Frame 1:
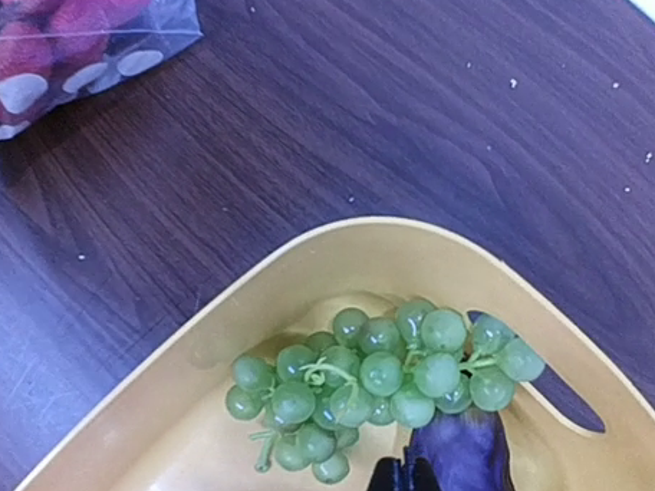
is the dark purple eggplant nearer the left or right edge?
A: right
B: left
A: right

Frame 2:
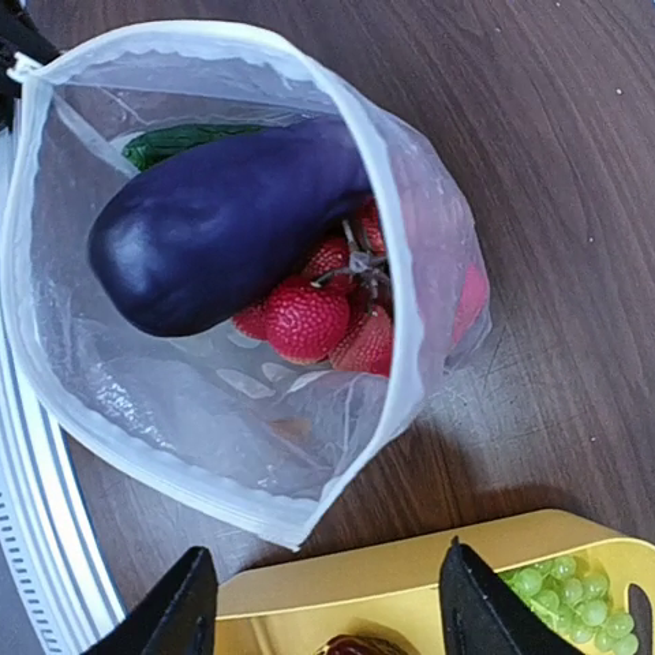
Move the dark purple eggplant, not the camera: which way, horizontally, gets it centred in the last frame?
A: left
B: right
B: right

